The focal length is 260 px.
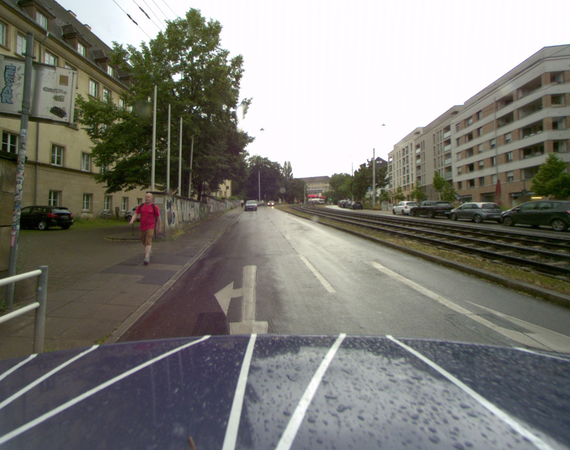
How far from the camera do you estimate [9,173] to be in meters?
3.20

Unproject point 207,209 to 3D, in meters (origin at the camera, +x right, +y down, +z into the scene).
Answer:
(-5.94, -1.20, 19.12)

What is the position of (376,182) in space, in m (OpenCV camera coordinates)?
(15.77, -7.84, 48.88)

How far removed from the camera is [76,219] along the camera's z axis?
2116 centimetres

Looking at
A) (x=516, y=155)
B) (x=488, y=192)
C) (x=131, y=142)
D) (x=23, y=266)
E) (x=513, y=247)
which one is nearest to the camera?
(x=23, y=266)

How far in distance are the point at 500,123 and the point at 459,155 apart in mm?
11688

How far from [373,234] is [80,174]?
25.3m

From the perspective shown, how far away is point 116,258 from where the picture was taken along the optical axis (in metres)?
7.14

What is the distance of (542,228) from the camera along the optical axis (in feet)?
56.9

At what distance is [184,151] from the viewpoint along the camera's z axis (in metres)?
16.8

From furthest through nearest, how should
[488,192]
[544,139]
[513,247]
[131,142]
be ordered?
[488,192]
[544,139]
[131,142]
[513,247]

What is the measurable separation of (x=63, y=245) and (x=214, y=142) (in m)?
11.3

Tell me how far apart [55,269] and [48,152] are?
20.2 meters

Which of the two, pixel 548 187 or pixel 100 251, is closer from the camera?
pixel 100 251

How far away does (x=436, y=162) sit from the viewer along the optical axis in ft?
214

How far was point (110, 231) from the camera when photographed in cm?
1580

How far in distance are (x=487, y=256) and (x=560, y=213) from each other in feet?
33.8

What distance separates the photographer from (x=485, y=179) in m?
49.1

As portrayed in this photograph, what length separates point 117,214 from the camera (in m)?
26.1

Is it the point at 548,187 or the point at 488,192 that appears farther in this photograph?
the point at 488,192

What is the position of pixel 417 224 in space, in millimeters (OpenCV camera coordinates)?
(8378, -92, 18435)

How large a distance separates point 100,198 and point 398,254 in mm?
27907

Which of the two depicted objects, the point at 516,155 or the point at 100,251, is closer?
the point at 100,251
